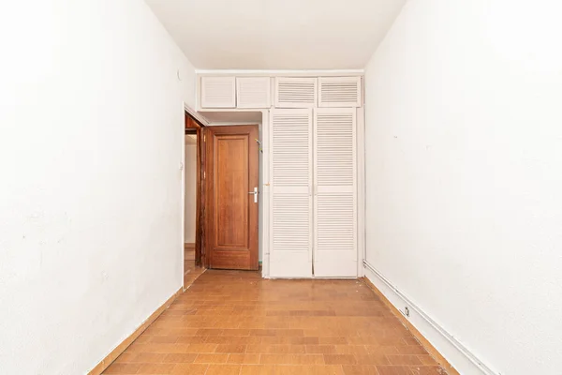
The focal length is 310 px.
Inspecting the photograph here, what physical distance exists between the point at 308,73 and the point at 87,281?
3276 mm

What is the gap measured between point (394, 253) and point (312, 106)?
81.8 inches

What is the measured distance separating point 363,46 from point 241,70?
1.53 metres

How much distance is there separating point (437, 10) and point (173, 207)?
2.77 m

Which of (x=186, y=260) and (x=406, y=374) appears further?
(x=186, y=260)

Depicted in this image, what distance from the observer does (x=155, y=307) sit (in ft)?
8.98

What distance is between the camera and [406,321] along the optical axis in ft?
8.41

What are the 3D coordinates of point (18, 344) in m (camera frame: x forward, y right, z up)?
(1.36, -1.14, -0.68)

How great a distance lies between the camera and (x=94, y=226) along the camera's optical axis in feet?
6.21

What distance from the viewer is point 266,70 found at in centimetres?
394

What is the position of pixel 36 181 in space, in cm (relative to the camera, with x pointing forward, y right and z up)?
(146, -114, 3)

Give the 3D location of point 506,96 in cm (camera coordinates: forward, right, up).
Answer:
(144, 103, 42)

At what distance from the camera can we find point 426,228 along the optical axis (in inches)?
87.4

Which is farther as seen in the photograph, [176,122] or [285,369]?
[176,122]

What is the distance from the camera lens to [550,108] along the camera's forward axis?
1199mm

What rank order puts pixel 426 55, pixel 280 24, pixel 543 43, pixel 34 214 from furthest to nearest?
pixel 280 24, pixel 426 55, pixel 34 214, pixel 543 43

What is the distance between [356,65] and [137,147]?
2724mm

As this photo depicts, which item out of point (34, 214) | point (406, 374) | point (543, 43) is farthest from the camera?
point (406, 374)

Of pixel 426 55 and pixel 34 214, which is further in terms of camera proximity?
pixel 426 55

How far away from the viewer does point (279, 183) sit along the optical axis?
3.99 m

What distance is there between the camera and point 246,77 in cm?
398

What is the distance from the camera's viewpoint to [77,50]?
69.1 inches

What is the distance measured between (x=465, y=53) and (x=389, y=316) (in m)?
2.15
